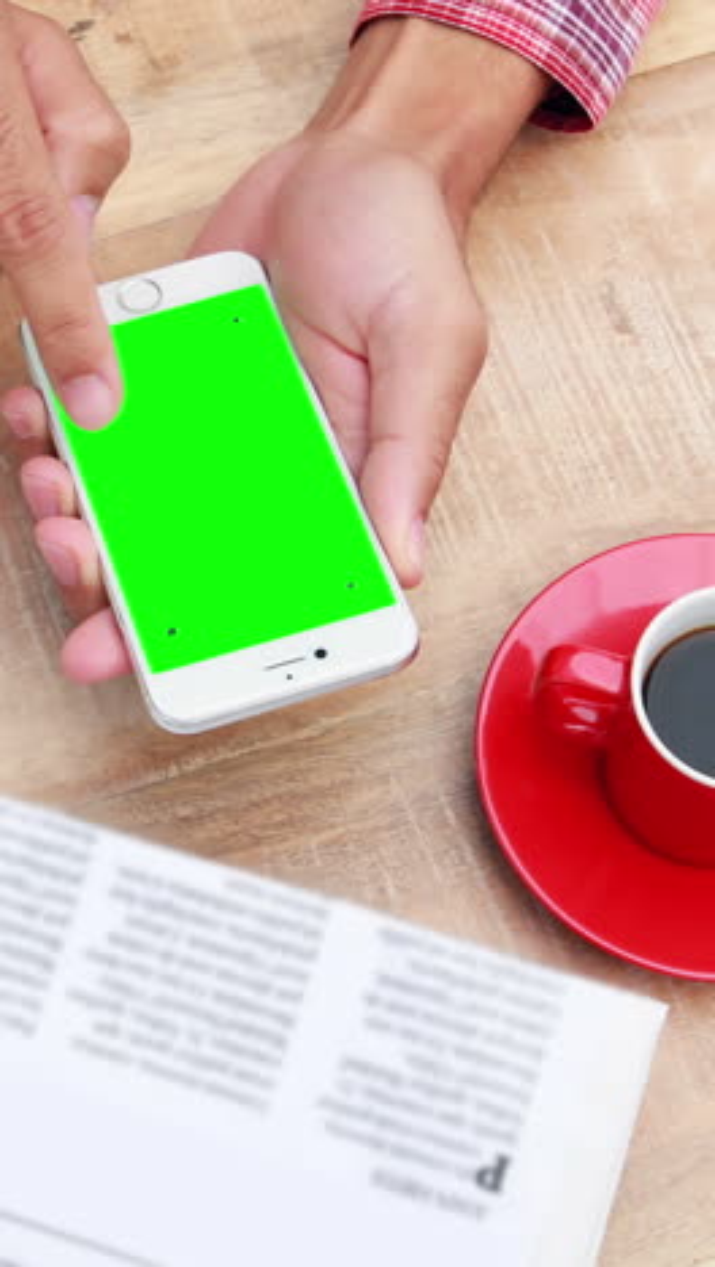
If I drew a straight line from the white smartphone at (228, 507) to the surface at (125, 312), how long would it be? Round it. 7 cm
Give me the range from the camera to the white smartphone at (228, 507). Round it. 56 cm
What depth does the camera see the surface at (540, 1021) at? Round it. 39 cm
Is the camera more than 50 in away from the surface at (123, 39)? No
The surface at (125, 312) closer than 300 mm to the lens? No
